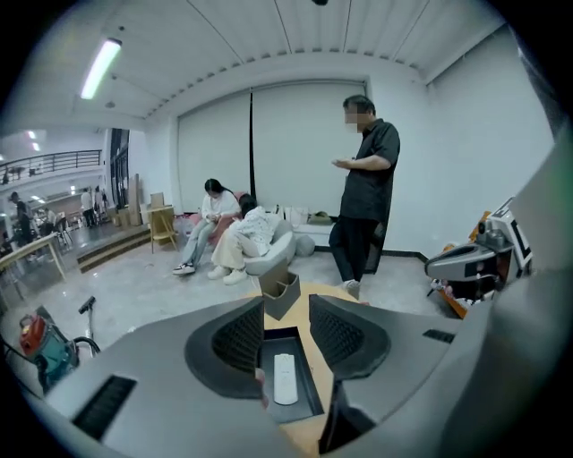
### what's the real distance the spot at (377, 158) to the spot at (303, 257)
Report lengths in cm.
About 141.1 centimeters

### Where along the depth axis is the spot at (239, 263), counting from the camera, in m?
About 1.270 meters

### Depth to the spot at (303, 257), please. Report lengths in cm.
About 178.4 centimeters

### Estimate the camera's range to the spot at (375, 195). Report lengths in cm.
About 69.7 centimeters

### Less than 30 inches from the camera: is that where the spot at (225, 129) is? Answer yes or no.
No

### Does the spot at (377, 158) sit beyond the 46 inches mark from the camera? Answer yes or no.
No

